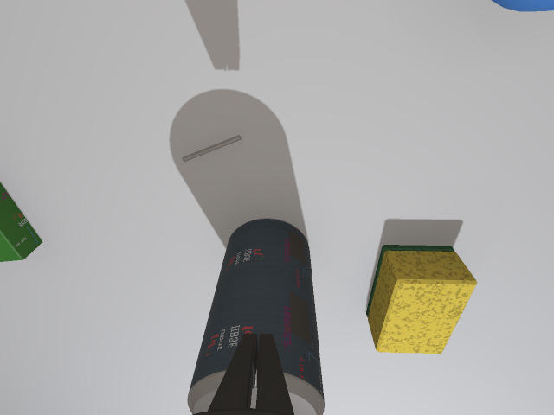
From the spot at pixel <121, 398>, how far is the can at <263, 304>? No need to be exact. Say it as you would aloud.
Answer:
Thirty-six centimetres.
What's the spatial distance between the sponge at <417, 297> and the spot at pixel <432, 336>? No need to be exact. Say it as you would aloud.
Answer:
Five centimetres.
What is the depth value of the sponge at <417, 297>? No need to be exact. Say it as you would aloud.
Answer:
Twenty-one centimetres.
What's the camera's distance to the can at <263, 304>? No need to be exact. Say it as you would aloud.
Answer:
Sixteen centimetres.
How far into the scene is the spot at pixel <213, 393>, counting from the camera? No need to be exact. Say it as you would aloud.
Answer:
Thirteen centimetres.
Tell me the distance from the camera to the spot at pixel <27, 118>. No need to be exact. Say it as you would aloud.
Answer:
Nineteen centimetres.
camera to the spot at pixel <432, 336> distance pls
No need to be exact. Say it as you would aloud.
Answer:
Twenty-four centimetres.
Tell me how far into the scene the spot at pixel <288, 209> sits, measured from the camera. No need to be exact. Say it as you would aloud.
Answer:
Twenty-two centimetres.
